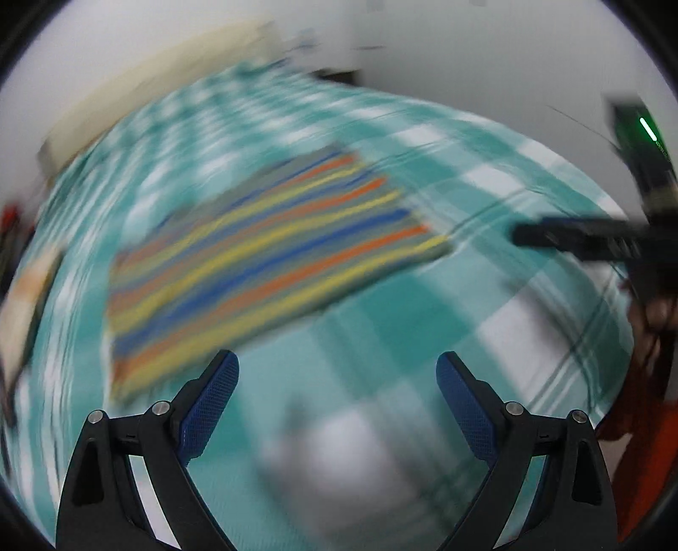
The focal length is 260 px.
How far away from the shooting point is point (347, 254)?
256 mm

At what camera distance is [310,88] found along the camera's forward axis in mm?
847

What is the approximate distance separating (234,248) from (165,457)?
0.254 metres

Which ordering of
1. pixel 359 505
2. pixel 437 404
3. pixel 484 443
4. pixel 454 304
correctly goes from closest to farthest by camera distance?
pixel 484 443, pixel 359 505, pixel 437 404, pixel 454 304

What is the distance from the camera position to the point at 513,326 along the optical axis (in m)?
0.189

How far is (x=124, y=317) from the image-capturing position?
0.774ft

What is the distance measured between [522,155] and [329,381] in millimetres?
496

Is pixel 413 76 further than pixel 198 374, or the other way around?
pixel 413 76

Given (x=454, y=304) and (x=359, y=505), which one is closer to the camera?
(x=359, y=505)

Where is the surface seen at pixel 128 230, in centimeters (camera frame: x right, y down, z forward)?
(-37.1, -9.9, 36.6)

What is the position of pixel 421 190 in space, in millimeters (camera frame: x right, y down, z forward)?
(118, -124, 318)

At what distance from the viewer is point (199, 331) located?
220 mm

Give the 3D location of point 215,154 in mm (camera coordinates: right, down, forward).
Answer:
(-265, -296, 504)

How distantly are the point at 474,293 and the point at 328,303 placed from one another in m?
0.133

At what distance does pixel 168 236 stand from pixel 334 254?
249 mm

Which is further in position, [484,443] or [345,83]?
[345,83]

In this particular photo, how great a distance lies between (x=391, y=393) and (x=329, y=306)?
89 millimetres

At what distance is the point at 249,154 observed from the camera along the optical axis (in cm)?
45.5

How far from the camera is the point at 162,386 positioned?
0.612 ft

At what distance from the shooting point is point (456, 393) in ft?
0.295

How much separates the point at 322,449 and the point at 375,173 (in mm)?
344

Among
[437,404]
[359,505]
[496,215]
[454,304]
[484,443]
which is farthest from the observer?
[496,215]

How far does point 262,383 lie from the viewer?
7.26 inches
